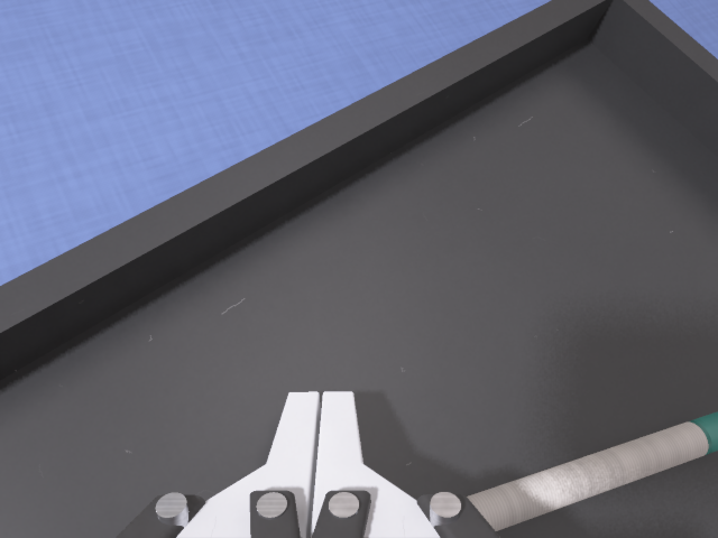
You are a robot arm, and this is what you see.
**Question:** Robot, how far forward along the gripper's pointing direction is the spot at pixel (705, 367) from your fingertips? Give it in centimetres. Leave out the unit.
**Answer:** 2.9

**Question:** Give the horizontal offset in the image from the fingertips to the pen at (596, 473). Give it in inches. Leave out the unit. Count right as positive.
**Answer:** 2.1

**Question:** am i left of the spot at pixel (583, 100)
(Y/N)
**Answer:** Y

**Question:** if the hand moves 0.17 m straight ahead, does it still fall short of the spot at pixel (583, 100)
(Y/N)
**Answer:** N

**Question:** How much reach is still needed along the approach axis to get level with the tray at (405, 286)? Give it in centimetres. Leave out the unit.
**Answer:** 3.3

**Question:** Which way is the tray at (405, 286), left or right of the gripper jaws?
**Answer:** right

